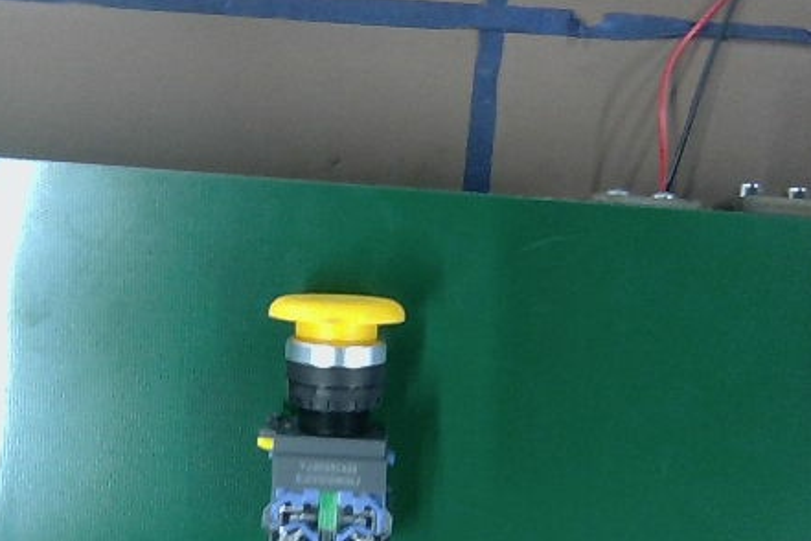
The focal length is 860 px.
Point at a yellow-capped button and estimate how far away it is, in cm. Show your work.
Pixel: (337, 319)
Edge pixels: (287, 320), (403, 320)
Size in the image = 403 - 287 = 116 px
Real size ≈ 3.4 cm
Distance = focal length · real size / size in the image = 860 · 3.4 / 116 = 25.2 cm
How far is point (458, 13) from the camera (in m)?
0.323
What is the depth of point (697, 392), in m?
0.268
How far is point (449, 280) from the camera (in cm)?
26.4
